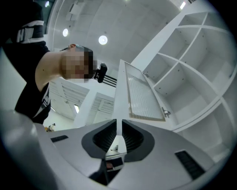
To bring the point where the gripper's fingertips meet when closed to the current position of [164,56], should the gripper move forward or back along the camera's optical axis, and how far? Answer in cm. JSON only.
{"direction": "forward", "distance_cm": 25.9}

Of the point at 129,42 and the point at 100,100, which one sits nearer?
the point at 100,100

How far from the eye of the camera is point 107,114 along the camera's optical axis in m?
3.00

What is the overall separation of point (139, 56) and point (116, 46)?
7.907 ft

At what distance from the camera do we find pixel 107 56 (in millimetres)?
3499

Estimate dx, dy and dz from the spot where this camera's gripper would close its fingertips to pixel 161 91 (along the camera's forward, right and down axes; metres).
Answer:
(0.310, 0.382, -0.075)

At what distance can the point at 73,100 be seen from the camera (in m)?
2.57

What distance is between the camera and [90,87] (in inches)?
63.85

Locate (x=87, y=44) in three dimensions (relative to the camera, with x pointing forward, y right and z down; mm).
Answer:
(2834, -2191, -3359)

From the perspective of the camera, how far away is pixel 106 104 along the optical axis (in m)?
2.41

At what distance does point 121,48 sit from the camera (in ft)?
10.15

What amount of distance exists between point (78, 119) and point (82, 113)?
0.17 meters

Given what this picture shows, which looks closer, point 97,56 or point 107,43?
point 107,43

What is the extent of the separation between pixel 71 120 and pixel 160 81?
24.256 feet

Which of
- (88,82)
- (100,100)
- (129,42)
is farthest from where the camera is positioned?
(129,42)

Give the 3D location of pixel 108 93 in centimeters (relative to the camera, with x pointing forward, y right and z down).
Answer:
(181.0, -33.3, -2.2)

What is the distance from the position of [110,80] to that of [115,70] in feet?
5.76

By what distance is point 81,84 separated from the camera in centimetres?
154.0

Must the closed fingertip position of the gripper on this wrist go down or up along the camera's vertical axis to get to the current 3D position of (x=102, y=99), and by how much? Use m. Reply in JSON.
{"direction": "down", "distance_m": 0.154}

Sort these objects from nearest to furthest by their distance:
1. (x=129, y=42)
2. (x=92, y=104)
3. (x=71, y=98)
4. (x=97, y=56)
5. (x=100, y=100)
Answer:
(x=92, y=104)
(x=100, y=100)
(x=71, y=98)
(x=129, y=42)
(x=97, y=56)

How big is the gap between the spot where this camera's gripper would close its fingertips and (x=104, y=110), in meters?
2.86

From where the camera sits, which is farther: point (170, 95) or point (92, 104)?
point (92, 104)

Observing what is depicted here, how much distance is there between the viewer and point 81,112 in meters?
1.08

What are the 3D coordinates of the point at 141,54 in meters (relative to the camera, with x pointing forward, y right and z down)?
(1.523, 0.736, -1.256)

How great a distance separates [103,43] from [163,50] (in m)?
3.96

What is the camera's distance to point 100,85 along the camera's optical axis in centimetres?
184.7

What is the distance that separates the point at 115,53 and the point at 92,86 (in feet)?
10.18
